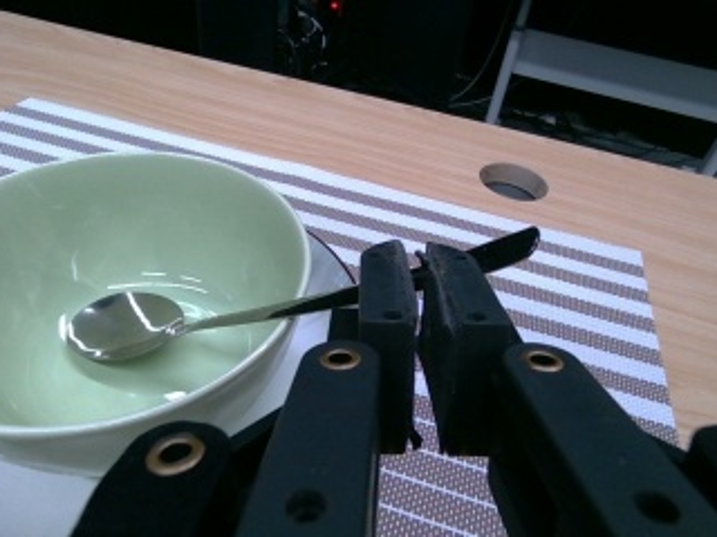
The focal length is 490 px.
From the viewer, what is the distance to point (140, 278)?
208 mm

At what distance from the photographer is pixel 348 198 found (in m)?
0.313

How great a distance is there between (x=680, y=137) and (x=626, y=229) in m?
1.875

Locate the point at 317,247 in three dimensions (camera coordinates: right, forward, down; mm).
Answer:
(-19, 227, -10)

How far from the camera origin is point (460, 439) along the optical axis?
81 millimetres

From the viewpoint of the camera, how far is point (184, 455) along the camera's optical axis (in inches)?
2.43

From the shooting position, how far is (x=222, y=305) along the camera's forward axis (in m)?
0.202

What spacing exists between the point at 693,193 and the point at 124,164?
385 mm

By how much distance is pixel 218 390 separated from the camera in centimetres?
10.1

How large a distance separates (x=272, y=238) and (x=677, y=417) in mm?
193

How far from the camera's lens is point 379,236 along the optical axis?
0.944 feet

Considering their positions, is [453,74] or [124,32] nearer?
[124,32]

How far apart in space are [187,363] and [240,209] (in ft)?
0.213

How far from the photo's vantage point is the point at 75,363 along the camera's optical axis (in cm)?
18.7

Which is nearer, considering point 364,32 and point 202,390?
point 202,390

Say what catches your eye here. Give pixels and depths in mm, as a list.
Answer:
- spoon (131,325): 186 mm

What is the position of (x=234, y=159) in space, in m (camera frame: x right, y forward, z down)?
(-0.084, 0.334, -0.074)

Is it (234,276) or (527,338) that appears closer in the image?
(234,276)
